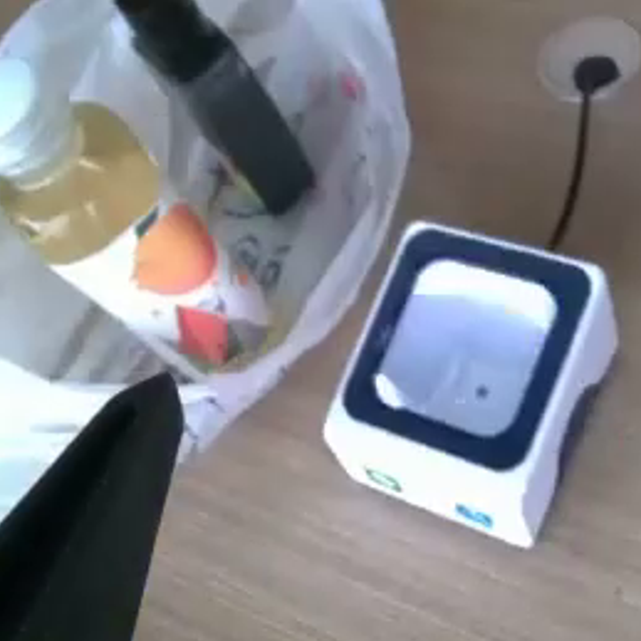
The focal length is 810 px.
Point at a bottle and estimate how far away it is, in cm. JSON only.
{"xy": [87, 199], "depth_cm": 32.9}
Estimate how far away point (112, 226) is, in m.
0.339
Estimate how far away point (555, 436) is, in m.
0.333
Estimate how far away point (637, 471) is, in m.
0.359
